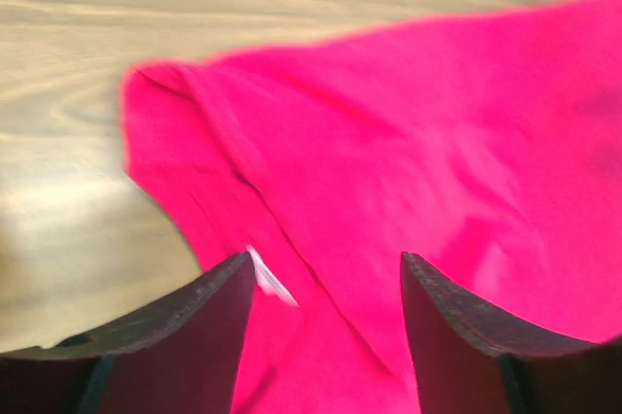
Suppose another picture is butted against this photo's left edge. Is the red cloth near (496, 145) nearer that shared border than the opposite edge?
no
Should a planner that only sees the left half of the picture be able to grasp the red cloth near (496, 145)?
no
